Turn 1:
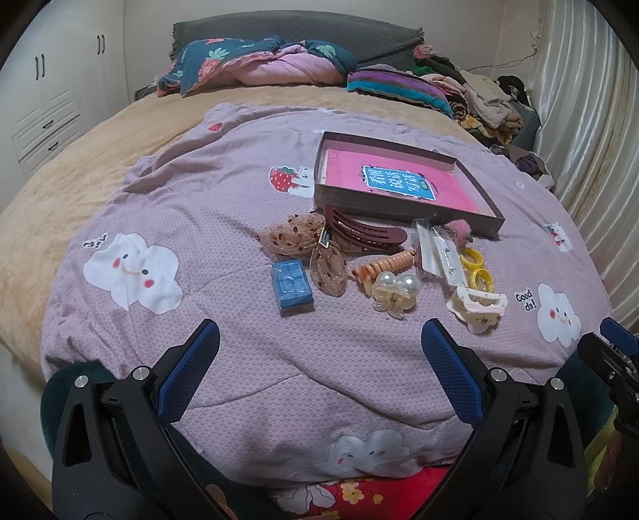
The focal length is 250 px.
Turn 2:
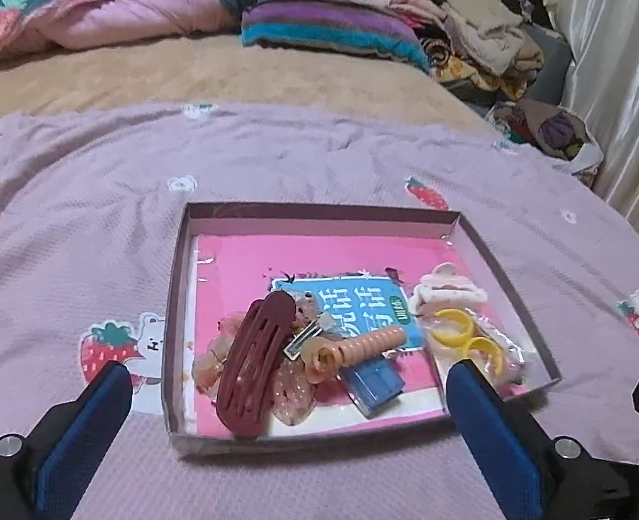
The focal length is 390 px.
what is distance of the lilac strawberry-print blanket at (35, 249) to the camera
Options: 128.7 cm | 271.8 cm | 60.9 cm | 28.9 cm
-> 28.9 cm
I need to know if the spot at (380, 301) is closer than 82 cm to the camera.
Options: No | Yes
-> Yes
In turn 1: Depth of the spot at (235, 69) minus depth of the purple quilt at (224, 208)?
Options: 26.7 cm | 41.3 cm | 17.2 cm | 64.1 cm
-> 64.1 cm
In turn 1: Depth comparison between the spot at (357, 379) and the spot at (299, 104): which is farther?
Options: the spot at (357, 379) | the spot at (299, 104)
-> the spot at (299, 104)
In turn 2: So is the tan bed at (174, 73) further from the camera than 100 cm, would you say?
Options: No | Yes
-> No
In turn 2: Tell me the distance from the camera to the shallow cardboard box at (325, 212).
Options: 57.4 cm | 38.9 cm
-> 38.9 cm
